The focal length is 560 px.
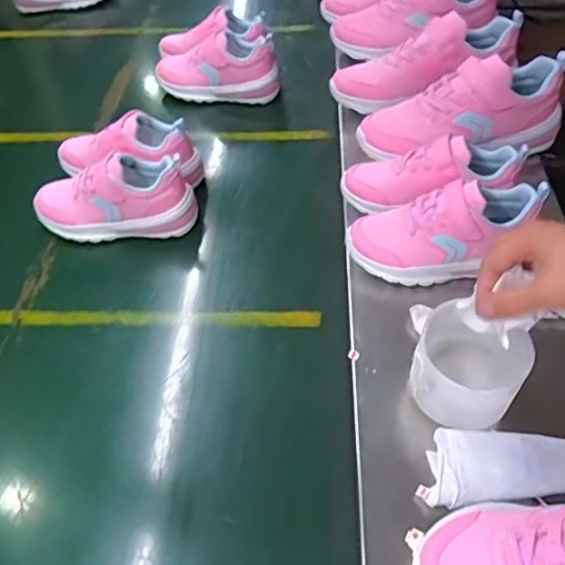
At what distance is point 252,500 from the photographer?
0.504 m

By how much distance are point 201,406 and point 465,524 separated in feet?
0.897

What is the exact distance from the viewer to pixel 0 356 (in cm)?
61.1

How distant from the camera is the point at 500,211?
24.54 inches

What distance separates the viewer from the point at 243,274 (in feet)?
2.268

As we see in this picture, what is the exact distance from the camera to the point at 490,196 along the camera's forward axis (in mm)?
611

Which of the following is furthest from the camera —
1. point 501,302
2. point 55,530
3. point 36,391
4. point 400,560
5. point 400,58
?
point 400,58

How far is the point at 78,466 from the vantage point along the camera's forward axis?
539mm

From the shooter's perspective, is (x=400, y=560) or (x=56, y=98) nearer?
(x=400, y=560)

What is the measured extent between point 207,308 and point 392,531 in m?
0.316

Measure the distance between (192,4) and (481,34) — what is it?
782mm

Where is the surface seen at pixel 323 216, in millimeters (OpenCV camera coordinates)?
(55, -88, 747)

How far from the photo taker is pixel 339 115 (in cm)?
85.1

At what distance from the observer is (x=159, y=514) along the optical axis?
0.505 m

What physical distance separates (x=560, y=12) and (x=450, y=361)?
1.164 m

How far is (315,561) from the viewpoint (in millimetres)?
468

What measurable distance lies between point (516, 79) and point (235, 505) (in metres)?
0.630

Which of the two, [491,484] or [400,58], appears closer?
[491,484]

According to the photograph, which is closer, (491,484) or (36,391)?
(491,484)

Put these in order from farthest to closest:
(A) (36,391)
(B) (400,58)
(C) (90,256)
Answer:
(B) (400,58) > (C) (90,256) > (A) (36,391)

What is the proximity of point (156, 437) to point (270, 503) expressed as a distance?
0.133 m

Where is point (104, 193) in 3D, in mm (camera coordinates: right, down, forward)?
(-214, -107, 677)

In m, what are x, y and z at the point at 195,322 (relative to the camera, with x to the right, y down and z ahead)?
(-0.099, 0.045, 0.641)
